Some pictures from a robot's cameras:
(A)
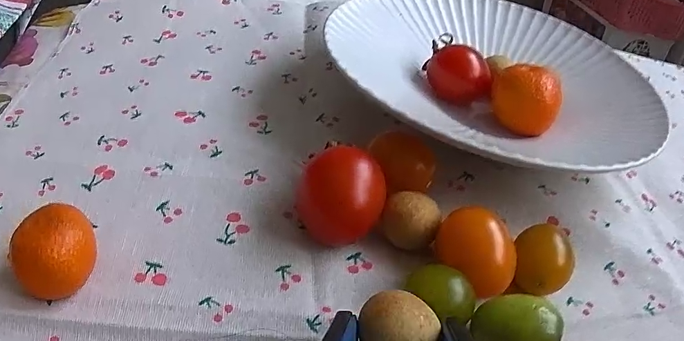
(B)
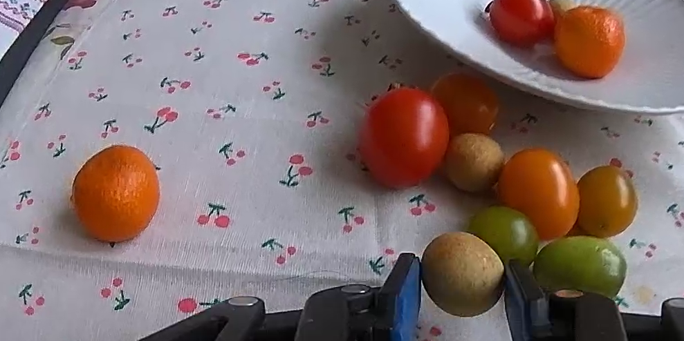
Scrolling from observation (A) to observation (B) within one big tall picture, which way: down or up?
down
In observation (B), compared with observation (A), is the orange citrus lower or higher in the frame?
higher
